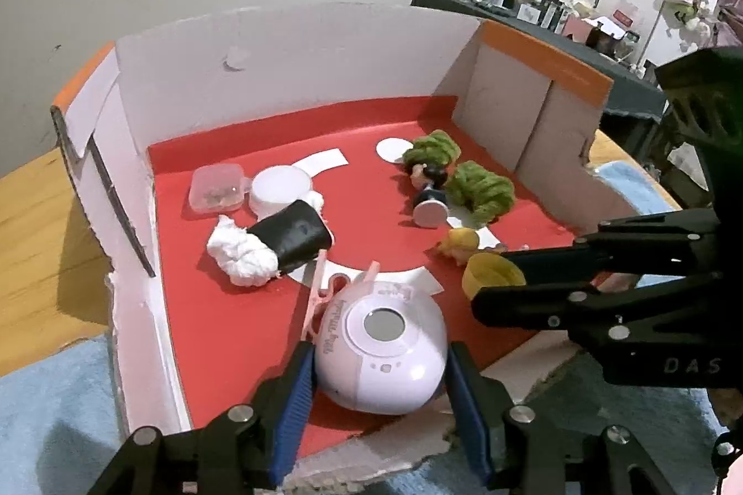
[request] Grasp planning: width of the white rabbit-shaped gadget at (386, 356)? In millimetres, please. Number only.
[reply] 44
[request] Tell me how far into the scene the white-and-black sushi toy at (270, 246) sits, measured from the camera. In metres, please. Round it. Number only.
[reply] 0.16
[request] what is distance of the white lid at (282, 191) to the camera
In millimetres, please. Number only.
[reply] 188
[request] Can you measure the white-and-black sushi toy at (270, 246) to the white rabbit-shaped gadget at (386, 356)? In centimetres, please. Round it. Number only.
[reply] 9
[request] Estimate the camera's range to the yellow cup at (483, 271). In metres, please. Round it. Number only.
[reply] 0.16
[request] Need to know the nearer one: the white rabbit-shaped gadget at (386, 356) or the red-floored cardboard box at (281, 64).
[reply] white rabbit-shaped gadget
